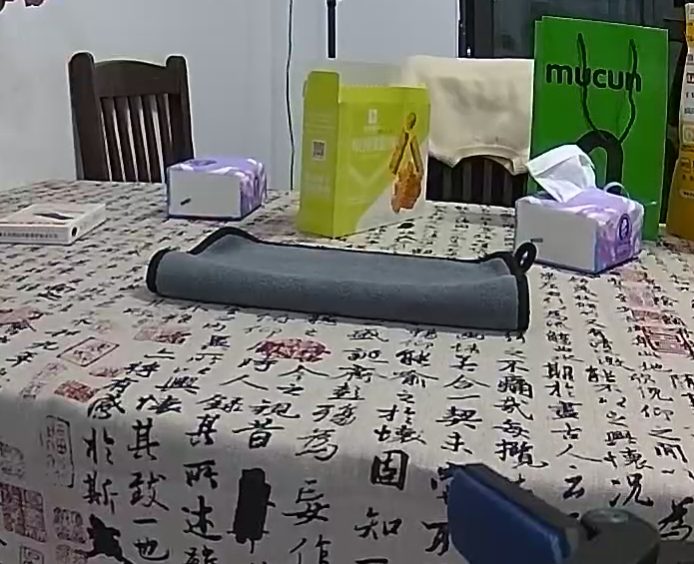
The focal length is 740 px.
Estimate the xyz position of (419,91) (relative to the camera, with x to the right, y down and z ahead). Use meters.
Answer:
(0.097, -0.239, 0.918)

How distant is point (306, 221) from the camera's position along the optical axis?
836 mm

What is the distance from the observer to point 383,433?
0.37 m

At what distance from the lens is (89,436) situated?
1.246 feet

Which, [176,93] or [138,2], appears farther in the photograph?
[176,93]

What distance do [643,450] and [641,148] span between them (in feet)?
2.03

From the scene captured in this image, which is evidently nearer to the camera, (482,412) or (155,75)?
(482,412)

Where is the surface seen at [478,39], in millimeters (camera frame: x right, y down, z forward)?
(452, -787, 2332)

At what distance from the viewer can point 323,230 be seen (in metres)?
0.83

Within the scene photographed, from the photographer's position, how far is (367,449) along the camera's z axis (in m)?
0.35

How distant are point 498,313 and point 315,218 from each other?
34.9 cm

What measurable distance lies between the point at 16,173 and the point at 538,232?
2.861 feet

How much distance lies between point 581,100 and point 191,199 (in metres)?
0.51

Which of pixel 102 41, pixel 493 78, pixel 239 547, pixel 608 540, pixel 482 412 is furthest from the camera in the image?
pixel 493 78

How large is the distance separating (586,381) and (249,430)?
218mm

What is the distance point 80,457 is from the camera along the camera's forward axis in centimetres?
38.6

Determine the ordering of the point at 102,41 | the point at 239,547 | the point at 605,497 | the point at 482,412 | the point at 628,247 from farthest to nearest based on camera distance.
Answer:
the point at 102,41 → the point at 628,247 → the point at 482,412 → the point at 239,547 → the point at 605,497

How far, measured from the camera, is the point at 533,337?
52.4cm

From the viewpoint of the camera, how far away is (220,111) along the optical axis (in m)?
1.94

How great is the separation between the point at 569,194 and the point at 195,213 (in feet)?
1.47

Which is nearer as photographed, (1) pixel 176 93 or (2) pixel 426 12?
(1) pixel 176 93

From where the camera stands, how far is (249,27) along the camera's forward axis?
6.817 feet

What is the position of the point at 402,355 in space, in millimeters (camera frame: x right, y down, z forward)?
(37, 47, 480)
